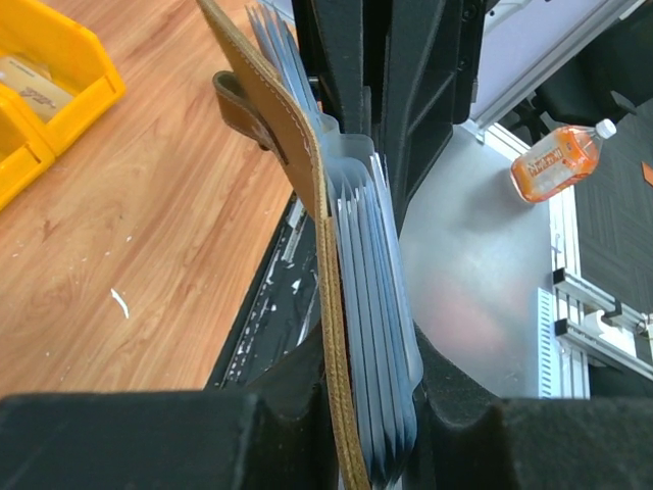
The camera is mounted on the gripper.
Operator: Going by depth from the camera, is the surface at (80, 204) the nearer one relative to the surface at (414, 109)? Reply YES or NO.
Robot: NO
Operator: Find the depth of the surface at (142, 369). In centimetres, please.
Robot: 44.5 centimeters
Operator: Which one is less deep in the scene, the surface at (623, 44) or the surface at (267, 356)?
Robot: the surface at (267, 356)
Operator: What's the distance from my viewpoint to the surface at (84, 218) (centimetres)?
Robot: 48.0 centimeters
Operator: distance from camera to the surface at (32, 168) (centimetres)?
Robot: 45.4 centimeters
